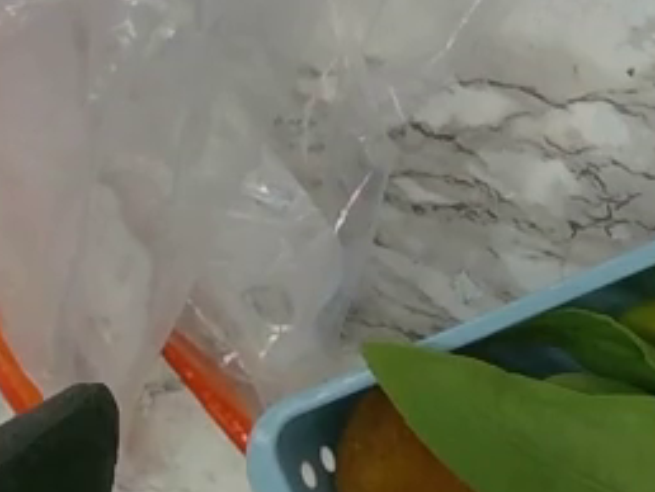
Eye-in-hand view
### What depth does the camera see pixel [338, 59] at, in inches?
Its depth is about 13.9 in.

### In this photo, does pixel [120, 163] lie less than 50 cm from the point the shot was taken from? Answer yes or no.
Yes.

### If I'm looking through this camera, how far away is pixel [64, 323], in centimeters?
Looks like 39.4 cm.

